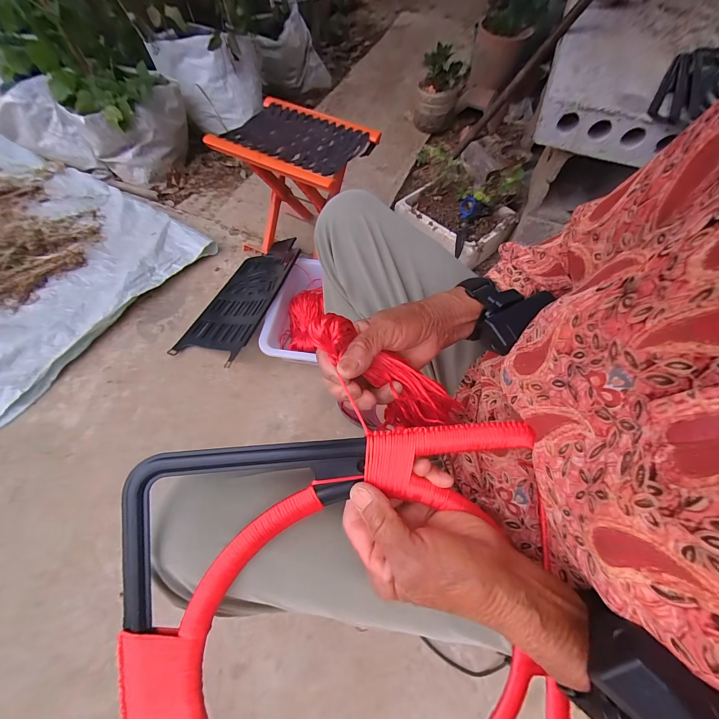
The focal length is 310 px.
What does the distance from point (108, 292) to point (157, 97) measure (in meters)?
0.72

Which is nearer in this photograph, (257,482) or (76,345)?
(257,482)

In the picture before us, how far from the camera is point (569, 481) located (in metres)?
0.20

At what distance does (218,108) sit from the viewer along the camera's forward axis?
1.15 meters

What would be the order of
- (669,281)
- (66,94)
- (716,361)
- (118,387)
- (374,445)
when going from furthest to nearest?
(66,94) → (118,387) → (374,445) → (669,281) → (716,361)

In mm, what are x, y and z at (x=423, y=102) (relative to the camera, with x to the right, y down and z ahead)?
(257, -1027, 1224)

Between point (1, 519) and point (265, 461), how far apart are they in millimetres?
740

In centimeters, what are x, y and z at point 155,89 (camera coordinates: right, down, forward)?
(-68.2, -90.4, 102.5)

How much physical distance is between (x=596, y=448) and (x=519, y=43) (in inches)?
66.28

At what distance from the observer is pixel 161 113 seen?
105.8 cm

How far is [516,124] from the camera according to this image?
4.444ft

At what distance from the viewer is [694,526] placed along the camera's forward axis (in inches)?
5.15

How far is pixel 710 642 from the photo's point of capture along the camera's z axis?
0.414ft

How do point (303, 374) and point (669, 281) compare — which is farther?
point (303, 374)

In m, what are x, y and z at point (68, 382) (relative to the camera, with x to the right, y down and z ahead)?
(-0.704, 0.056, 0.739)

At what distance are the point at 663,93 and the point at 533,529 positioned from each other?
873 mm

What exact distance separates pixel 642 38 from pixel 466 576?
1.22m

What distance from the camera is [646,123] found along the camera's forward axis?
57.8 centimetres

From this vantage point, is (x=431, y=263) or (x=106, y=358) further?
(x=106, y=358)

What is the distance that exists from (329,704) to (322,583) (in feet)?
1.58

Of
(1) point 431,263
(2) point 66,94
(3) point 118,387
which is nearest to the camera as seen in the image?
(1) point 431,263

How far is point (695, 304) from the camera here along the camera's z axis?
14.2cm

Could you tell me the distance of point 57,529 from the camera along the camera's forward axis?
22.87 inches
